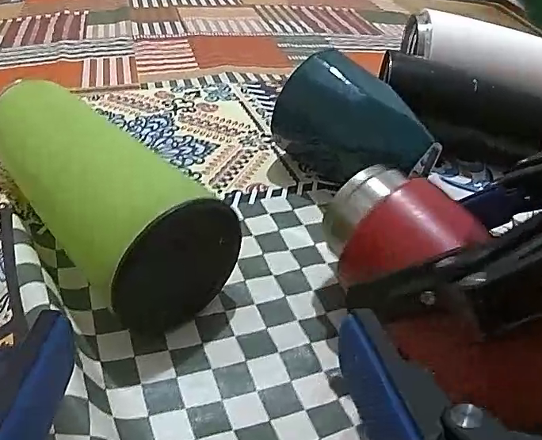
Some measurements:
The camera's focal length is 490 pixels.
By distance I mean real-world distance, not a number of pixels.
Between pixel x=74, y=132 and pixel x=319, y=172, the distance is 0.153 m.
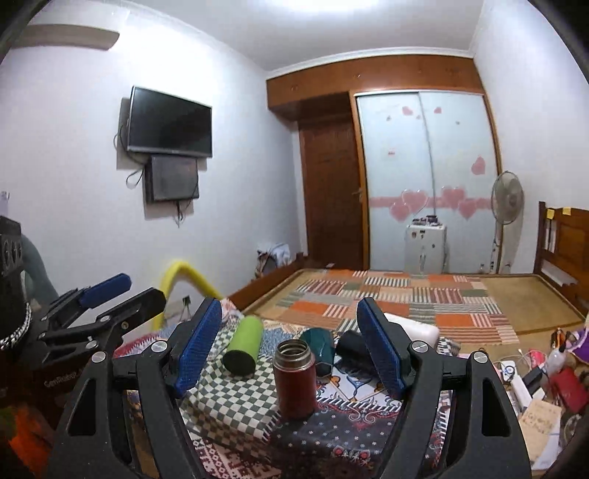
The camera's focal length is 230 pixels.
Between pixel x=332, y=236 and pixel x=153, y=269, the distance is 2.344 m.
